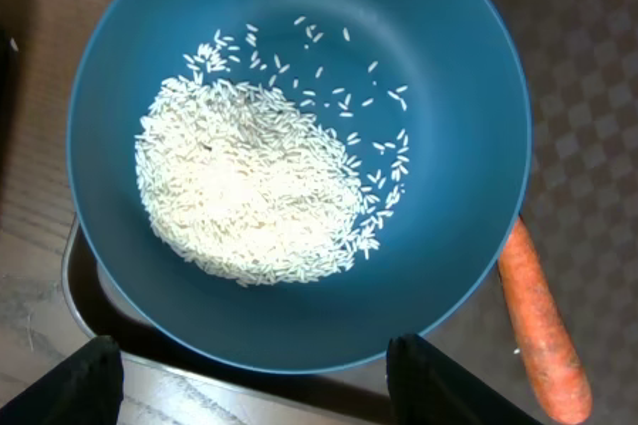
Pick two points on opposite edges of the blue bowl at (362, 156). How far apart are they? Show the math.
Actual size ~ 20.0 cm
Opposite edges: (68, 156), (529, 156)
Size in the image = 529 - 68 = 461 px
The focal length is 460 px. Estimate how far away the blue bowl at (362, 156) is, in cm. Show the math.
Distance = focal length * actual size / size in the image = 460 * 20.0 / 461 = 20.0 cm
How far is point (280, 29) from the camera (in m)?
0.233
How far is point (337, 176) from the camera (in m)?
0.244
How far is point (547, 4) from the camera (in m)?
0.242
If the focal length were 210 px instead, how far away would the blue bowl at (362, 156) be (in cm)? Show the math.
Distance = focal length * actual size / size in the image = 210 * 20.0 / 461 = 9.1 cm
